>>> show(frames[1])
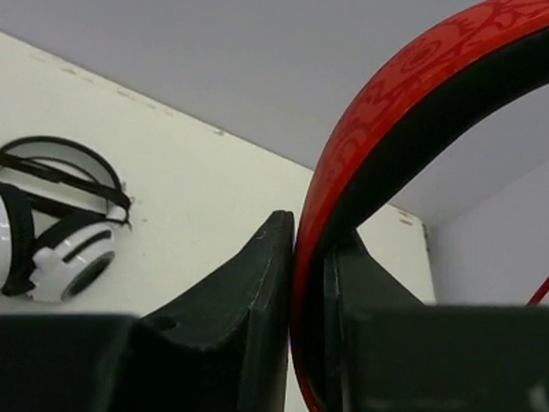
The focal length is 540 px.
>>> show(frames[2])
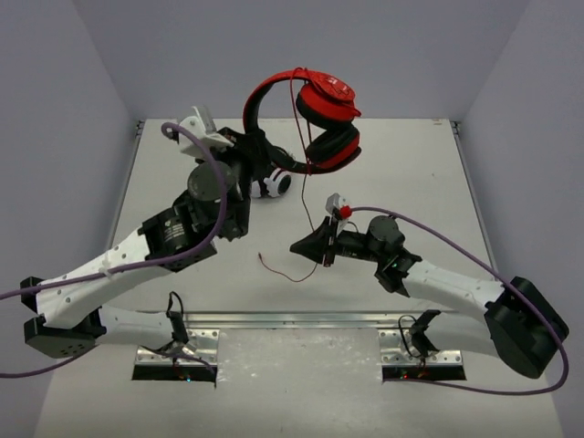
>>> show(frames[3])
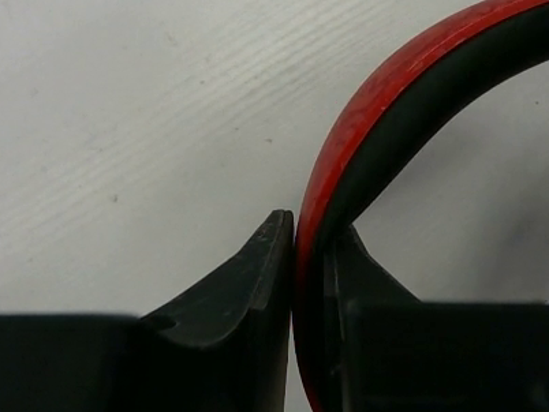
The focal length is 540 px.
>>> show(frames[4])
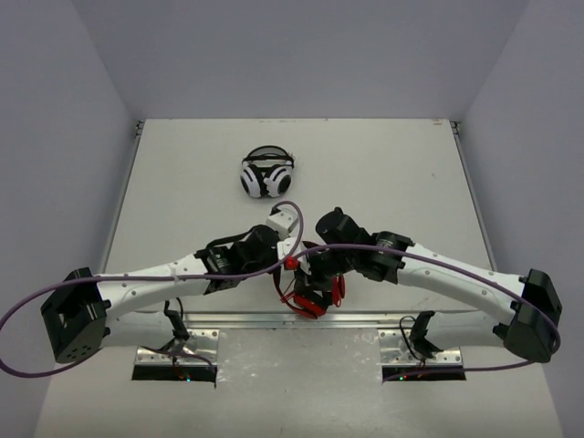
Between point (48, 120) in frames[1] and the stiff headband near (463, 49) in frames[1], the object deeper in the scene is point (48, 120) in frames[1].
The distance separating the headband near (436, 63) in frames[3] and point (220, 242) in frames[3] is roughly 17.1 cm.
